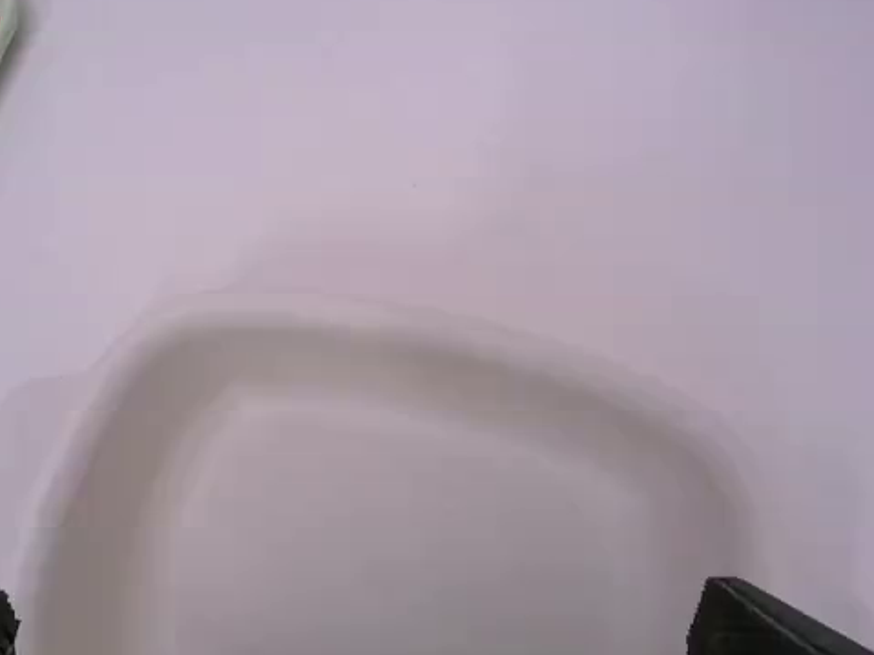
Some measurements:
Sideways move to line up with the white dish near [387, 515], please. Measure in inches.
right: 0.4 inches

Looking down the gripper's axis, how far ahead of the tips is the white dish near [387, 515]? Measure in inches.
4.3 inches

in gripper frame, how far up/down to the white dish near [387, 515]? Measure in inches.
down: 2.7 inches

